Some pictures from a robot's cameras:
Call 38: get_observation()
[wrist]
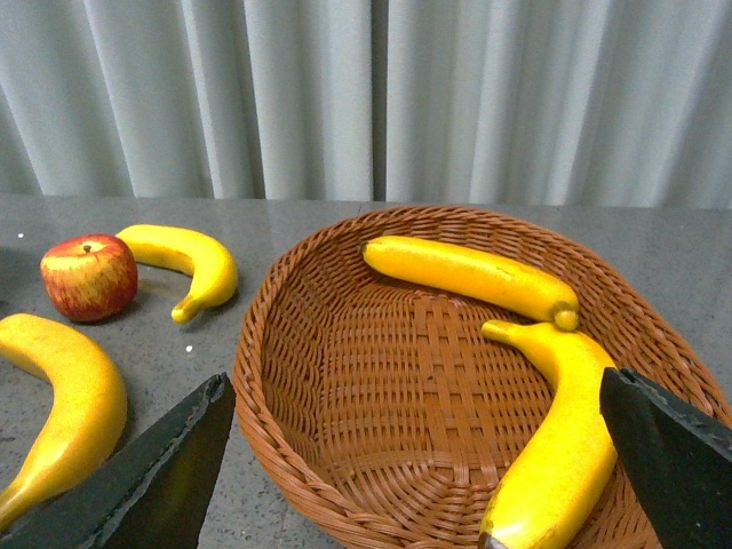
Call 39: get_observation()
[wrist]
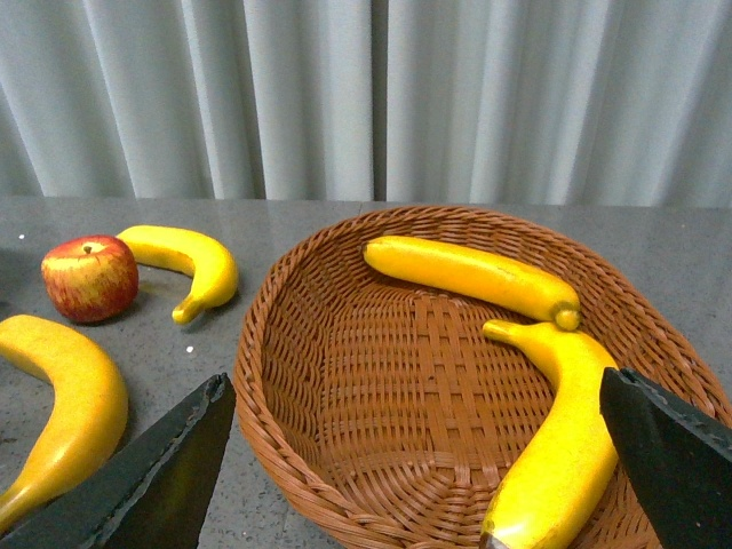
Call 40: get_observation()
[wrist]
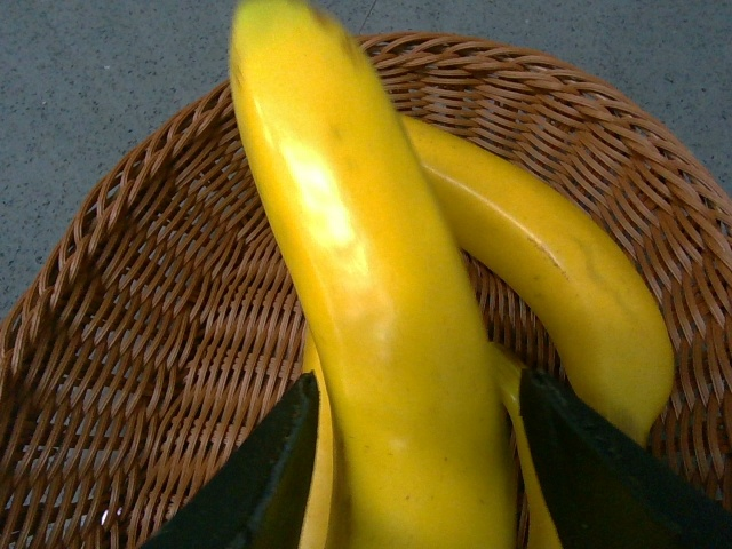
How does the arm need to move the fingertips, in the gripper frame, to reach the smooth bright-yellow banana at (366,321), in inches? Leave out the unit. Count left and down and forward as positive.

[+0.3, -0.7, -0.1]

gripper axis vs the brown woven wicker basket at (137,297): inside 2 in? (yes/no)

No.

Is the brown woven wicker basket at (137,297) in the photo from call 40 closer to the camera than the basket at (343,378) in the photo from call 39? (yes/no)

Yes.

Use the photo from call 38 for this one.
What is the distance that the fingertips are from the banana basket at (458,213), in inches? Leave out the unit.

13.6

